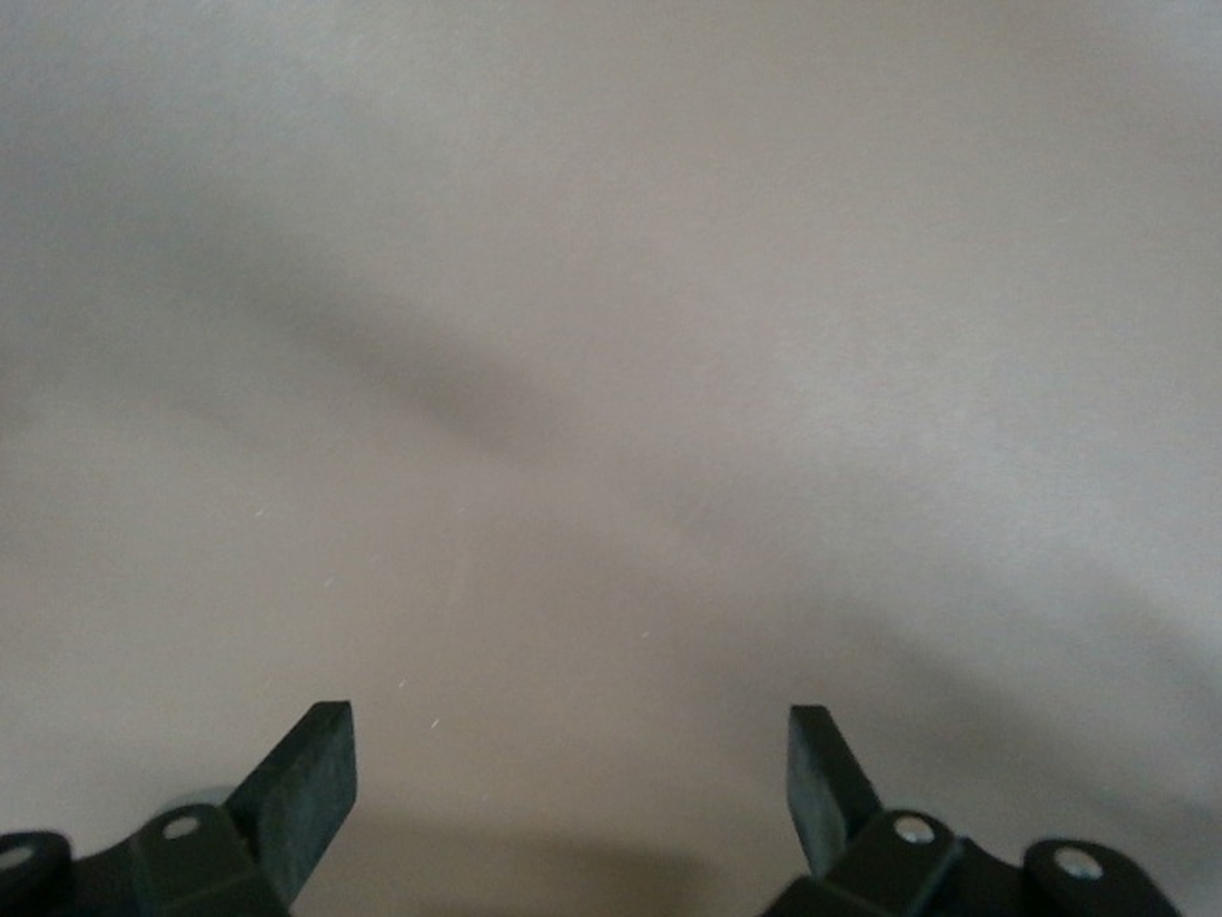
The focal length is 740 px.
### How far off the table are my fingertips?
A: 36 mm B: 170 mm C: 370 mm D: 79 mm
B

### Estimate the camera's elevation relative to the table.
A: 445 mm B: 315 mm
B

